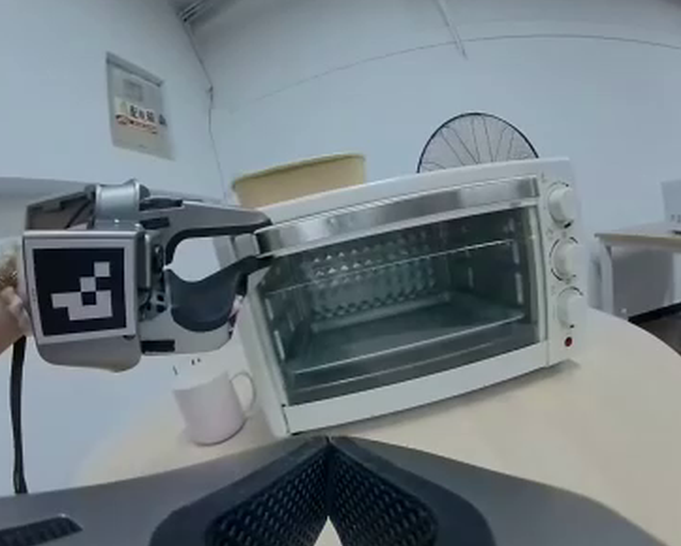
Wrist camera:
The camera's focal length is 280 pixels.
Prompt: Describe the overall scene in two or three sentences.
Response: A white countertop appliance with a glass door and control knobs stands on a pale table in a room with light walls. A mug is beside it, and a gripper carrying a black-and-white square marker reaches in from the left. The dark tips of another gripper show at the bottom of the view.

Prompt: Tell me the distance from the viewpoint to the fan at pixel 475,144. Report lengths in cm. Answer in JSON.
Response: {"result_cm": 118.2}

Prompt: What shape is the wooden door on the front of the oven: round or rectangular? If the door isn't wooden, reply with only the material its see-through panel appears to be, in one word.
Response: Glass

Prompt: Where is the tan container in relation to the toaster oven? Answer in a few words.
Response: Behind the oven's top left

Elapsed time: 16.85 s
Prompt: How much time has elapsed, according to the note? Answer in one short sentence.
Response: The elapsed time is 16.85 s.

